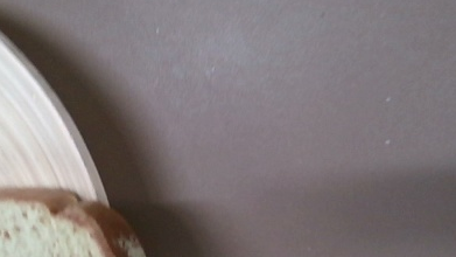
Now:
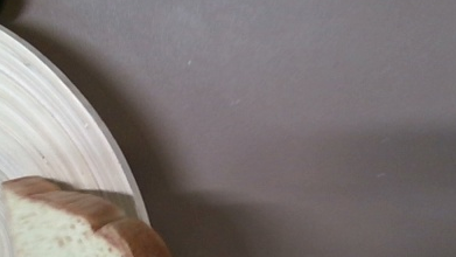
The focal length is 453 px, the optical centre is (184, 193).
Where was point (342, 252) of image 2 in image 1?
[348, 250]
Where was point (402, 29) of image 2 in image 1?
out of view
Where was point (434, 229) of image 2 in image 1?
out of view
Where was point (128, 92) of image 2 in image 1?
[96, 74]
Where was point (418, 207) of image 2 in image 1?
[438, 188]
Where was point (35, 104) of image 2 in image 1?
out of view
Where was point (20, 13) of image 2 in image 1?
out of view
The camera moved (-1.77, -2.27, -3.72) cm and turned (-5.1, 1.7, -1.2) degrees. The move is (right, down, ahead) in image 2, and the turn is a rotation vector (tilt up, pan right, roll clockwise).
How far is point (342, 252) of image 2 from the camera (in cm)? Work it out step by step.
Same point in image 1: (348, 250)
Lens distortion: small
Corrected for the turn = (348, 250) rotated by (5.1, -1.7, 1.2) degrees = (331, 212)
Shift in y = 212 - 252 = -40 px
Pixels from centre = 212 - 193 = 19 px
Depth = (focal length * move down - pixels from centre * move ahead) / shift = (453 * (-2.27) - 19 * (-3.72)) / (-40) = (-1028.31 - (-70.68)) / (-40) = -957.63 / (-40) = 23.9 cm
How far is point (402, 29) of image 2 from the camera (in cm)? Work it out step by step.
Same point in image 1: out of view, so can't triangulate
Estimated depth: about 20.4 cm
